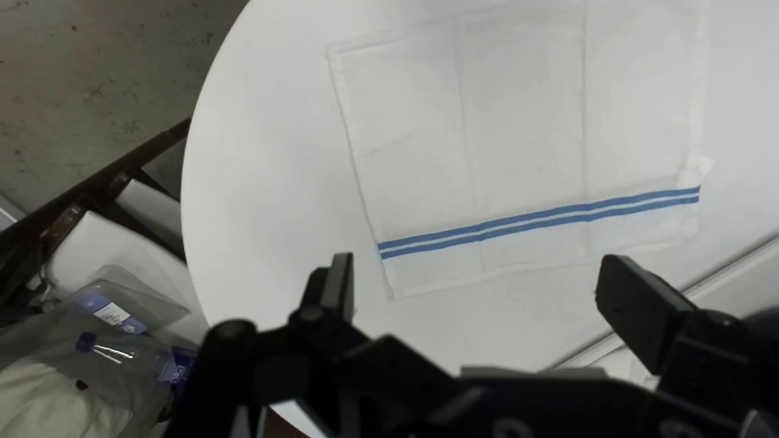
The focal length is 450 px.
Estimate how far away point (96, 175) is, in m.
0.85
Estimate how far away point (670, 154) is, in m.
0.54
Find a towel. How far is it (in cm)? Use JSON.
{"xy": [523, 104], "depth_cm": 51.4}
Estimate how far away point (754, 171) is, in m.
0.55
